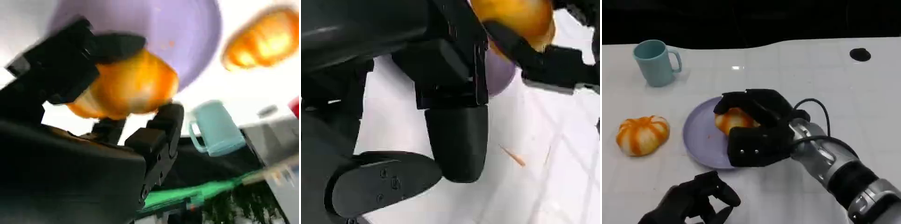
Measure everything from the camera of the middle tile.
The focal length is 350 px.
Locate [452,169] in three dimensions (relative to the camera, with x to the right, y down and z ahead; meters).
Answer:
(0.000, 0.023, 0.138)

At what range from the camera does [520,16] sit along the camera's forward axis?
224 millimetres

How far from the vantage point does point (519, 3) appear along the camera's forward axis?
222 mm

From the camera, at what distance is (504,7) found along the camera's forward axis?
22.3 cm

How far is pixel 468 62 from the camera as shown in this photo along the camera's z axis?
0.12 m

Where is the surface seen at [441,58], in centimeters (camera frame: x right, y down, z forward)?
(-0.3, -1.6, 10.8)

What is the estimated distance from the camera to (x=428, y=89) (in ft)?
0.42

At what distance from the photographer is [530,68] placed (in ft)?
0.76

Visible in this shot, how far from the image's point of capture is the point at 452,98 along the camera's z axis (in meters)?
0.13

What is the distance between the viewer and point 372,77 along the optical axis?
283 millimetres

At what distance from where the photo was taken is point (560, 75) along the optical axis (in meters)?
0.23

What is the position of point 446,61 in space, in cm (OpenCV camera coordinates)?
(-0.1, -1.5, 10.9)
